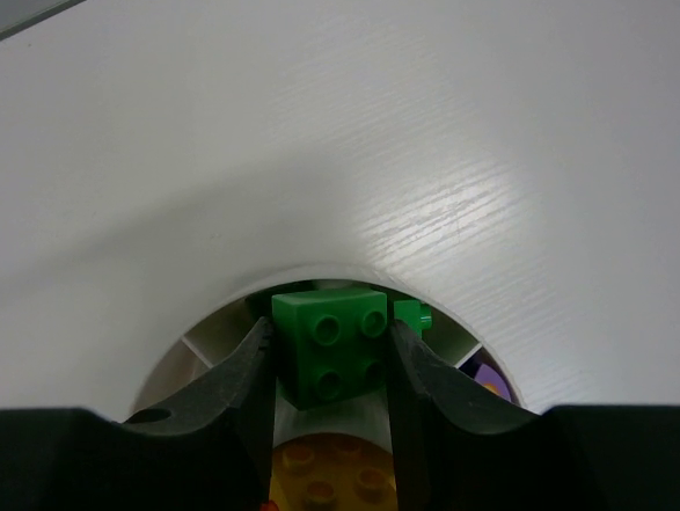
point (370, 335) vs point (7, 366) farther = Point (7, 366).
closest between point (503, 144) and point (388, 370) = Point (388, 370).
depth at point (203, 161) = 0.242 m.
